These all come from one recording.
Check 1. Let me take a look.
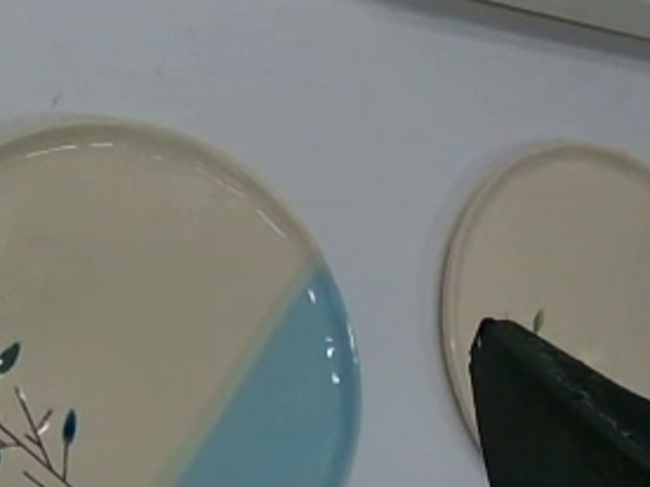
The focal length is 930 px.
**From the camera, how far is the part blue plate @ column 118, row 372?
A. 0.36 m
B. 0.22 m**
A.

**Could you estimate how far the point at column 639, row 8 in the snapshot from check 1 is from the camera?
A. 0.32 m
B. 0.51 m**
B.

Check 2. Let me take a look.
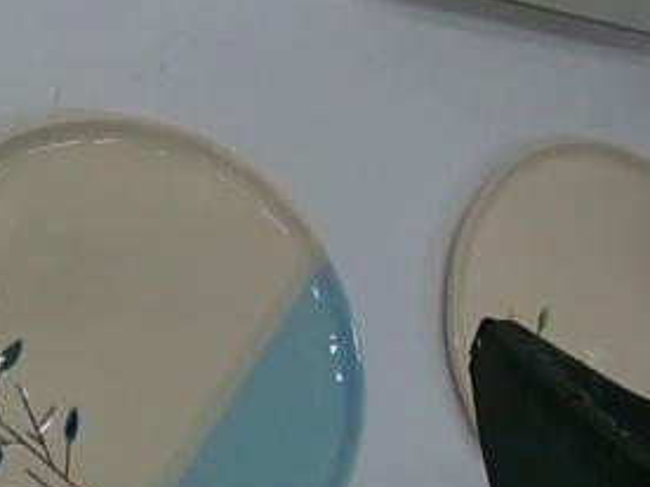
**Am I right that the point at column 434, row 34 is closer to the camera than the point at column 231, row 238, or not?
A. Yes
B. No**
B.

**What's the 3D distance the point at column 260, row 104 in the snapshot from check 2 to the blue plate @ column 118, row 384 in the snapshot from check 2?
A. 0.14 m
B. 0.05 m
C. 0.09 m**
A.

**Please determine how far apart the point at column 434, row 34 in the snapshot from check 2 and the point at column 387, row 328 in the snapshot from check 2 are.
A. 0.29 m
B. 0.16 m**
B.

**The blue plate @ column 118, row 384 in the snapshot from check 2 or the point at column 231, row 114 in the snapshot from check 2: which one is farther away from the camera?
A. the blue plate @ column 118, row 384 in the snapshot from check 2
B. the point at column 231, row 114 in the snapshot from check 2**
B.

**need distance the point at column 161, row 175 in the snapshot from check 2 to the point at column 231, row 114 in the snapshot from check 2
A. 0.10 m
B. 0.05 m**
B.

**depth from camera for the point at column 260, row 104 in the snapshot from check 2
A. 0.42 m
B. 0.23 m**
A.

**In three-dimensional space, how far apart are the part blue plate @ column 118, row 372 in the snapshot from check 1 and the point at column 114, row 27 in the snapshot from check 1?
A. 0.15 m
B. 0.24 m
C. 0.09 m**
A.

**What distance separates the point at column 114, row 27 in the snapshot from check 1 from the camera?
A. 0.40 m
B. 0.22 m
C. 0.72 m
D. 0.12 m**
A.

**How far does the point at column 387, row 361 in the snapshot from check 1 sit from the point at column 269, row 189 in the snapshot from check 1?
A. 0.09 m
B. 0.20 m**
A.

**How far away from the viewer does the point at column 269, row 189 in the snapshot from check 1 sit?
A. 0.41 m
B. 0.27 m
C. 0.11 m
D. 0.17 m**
A.

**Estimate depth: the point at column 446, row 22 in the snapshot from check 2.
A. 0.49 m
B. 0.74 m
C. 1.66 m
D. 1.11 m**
A.

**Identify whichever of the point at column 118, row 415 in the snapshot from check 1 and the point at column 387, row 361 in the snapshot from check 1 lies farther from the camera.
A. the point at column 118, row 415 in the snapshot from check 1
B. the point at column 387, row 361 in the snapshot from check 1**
B.

